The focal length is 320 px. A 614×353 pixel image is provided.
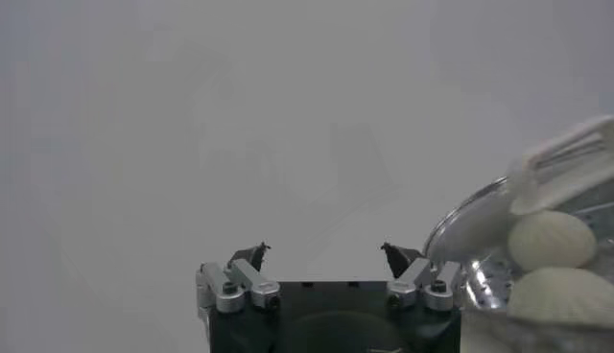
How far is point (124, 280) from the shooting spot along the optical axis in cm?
57.2

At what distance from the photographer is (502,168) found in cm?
56.8

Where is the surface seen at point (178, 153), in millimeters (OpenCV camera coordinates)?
(-224, -41, 544)

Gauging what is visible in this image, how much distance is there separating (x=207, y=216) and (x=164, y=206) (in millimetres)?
77

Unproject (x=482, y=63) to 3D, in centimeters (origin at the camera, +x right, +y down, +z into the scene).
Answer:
(30.5, -20.0, 54.9)

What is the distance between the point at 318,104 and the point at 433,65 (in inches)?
8.32

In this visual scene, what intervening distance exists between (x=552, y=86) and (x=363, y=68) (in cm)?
34.5

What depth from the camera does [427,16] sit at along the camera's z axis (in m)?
0.536

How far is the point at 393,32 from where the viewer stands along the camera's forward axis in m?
0.536

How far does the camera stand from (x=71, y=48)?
0.505 meters

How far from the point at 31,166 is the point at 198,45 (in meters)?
0.350

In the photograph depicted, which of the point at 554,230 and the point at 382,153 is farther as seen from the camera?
the point at 382,153

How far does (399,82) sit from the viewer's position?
546 mm

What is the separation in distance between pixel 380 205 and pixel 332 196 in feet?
0.294

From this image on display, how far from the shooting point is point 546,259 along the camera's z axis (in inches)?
12.09

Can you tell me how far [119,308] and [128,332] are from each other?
50 millimetres

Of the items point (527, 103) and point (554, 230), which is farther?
point (527, 103)

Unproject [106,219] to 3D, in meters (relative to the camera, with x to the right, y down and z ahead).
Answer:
(-0.356, 0.073, 0.553)

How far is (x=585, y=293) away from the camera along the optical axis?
245 millimetres

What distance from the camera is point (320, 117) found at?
54.8cm
